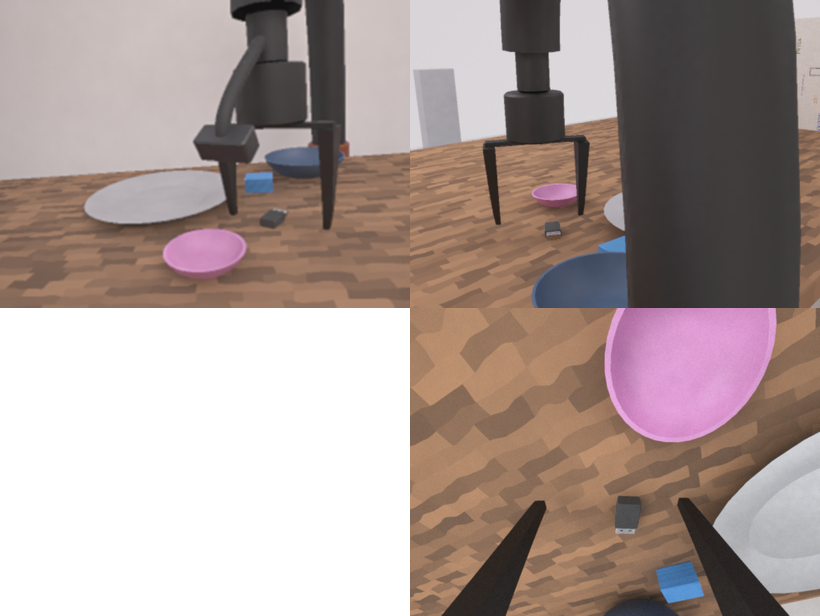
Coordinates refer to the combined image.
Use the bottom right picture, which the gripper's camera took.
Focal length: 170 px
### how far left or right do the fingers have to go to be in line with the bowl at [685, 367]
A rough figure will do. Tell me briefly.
Around 4 centimetres to the right.

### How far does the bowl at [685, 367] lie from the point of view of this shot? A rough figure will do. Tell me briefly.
10 centimetres.

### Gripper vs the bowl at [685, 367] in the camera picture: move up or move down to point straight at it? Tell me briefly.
Needs to go up.

